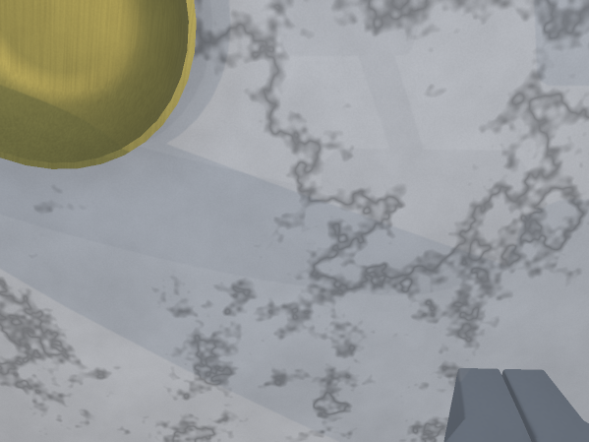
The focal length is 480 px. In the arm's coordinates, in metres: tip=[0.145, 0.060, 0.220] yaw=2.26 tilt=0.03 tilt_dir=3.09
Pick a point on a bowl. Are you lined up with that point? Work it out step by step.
Bowl: pixel (87, 61)
Going straight down, the gripper lands at: (385, 167)
Offset right in the image ≈ -0.138 m
Offset up in the image ≈ 0.051 m
Image right, in the arm's axes = (cos(yaw), sin(yaw)) = (cos(2.26), sin(2.26)) = (-0.636, 0.772)
Image up, in the arm's axes = (-sin(yaw), cos(yaw)) = (-0.772, -0.636)
Move = offset right × image right + offset up × image up = -0.138 × (-0.636, 0.772) + 0.051 × (-0.772, -0.636) = (0.048, -0.139) m
Goal = tip + move = (0.145, 0.060) + (0.048, -0.139) = (0.193, -0.079) m
Length of the move = √(0.048² + (-0.139)²) = 0.147 m
Lined up (within 0.02 m)? 0.147 ≥ 0.02, so no
